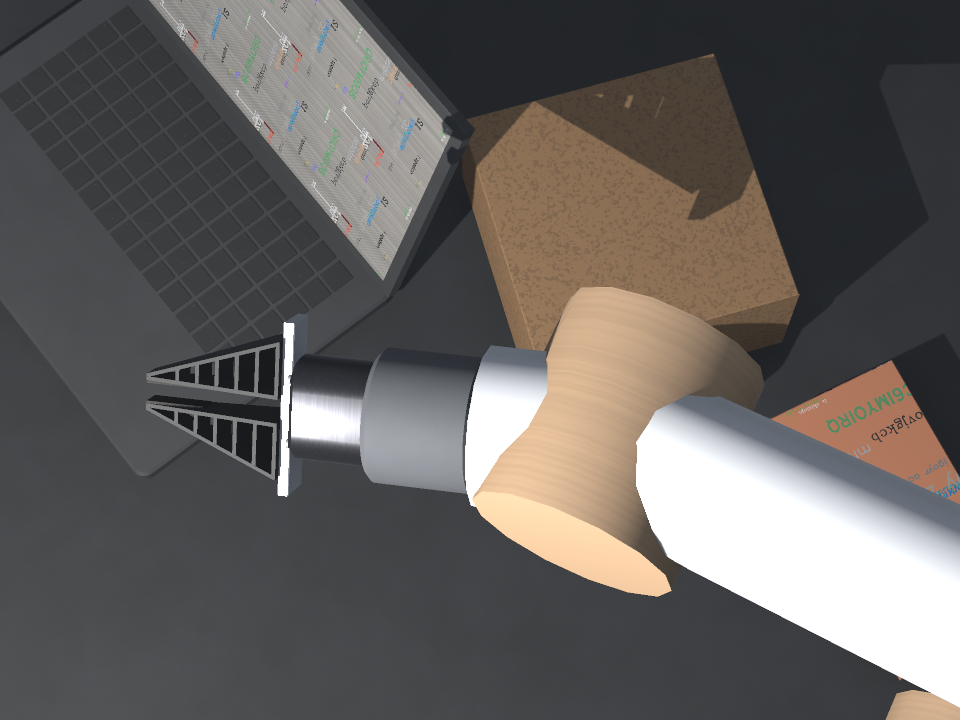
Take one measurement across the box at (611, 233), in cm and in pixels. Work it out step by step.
True span ~ 18.7 cm
Opposite edges: (491, 266), (763, 193)
Apparent span = sqrt((763 - 491)**2 + (266 - 193)**2) = 282 px
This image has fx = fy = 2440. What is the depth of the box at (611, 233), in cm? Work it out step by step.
Distance = focal length * true span / apparent span = 2440 * 18.7 / 282 = 161.8 cm
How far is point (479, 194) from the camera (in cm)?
163.0
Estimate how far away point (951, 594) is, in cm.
106.5
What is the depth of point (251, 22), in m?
1.637
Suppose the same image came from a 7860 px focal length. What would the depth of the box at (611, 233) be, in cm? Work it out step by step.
Distance = focal length * true span / apparent span = 7860 * 18.7 / 282 = 521.2 cm
